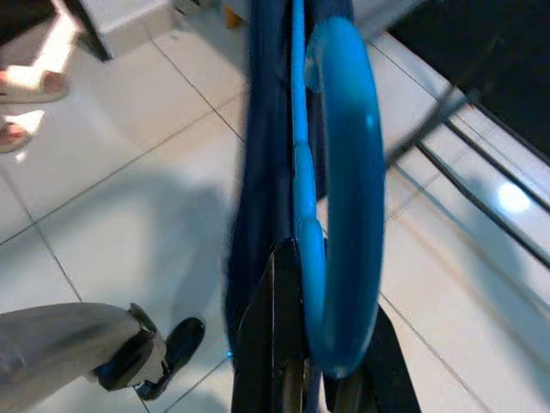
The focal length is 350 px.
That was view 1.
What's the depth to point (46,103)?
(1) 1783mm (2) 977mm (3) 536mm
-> 2
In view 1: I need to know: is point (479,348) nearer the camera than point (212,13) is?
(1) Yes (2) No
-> 1
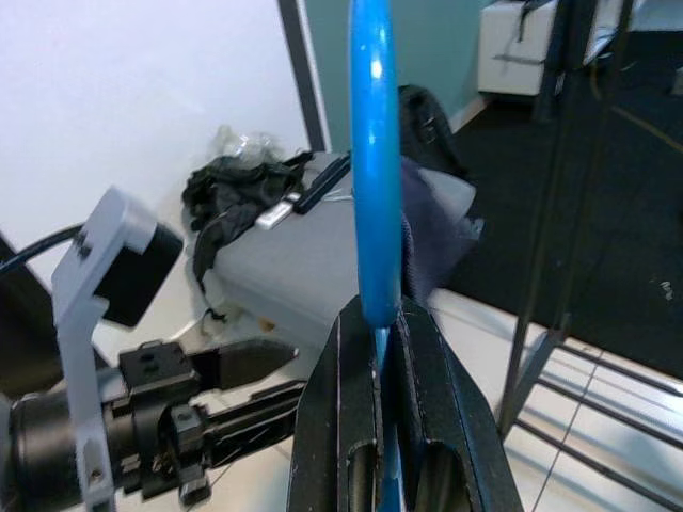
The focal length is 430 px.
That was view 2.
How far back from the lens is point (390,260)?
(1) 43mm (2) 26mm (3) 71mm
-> 3
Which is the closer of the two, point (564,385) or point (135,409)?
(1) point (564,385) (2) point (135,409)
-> 2
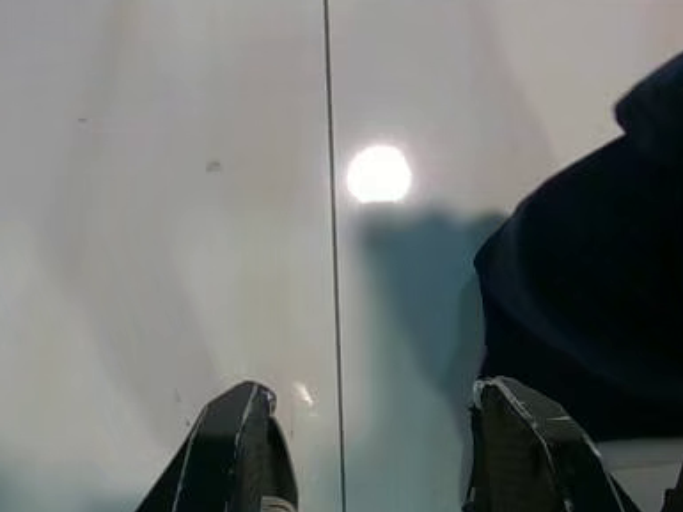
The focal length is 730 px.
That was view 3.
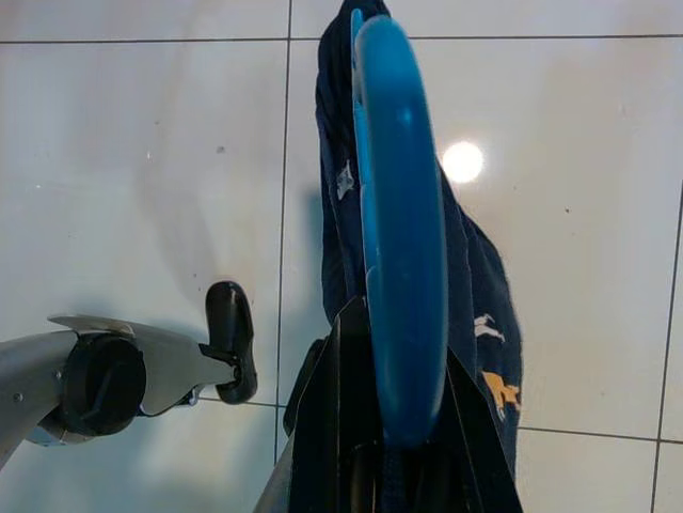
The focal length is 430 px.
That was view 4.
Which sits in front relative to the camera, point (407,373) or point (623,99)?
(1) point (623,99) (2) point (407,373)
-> 2
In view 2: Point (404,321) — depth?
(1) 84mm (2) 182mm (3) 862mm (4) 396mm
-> 1
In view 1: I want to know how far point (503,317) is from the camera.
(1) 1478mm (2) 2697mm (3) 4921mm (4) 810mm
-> 4
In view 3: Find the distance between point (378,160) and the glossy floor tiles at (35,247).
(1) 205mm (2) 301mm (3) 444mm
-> 2
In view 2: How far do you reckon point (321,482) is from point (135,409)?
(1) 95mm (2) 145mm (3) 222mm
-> 2
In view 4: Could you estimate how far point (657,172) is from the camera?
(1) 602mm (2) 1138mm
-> 1
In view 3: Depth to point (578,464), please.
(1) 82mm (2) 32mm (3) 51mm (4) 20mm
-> 1
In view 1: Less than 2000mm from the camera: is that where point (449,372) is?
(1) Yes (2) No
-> 1
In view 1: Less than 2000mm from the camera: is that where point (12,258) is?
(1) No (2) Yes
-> 2
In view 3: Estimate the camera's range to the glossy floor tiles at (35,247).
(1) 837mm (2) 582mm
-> 2
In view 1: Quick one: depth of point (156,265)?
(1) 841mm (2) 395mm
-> 1
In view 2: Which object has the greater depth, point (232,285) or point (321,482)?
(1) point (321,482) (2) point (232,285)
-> 2
